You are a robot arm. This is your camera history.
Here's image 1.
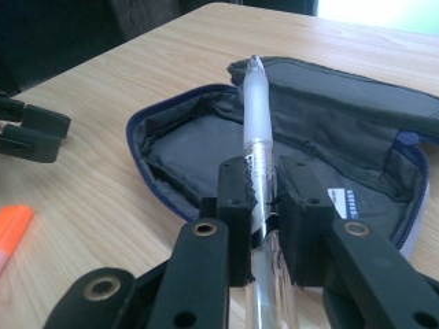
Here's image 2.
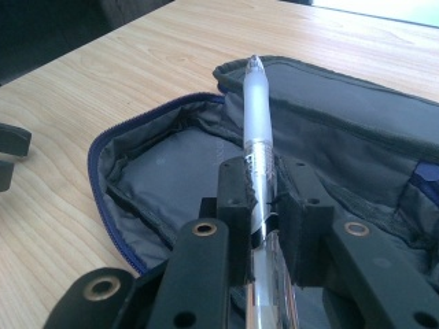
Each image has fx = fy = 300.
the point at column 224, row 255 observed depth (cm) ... 6.2
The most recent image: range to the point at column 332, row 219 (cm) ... 7.3
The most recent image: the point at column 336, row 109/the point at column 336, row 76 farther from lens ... point at column 336, row 76
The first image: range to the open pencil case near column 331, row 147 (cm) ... 23.6
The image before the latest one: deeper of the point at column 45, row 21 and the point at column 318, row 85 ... point at column 45, row 21
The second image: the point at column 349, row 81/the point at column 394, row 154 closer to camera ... point at column 394, row 154
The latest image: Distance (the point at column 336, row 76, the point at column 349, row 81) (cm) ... 1.6
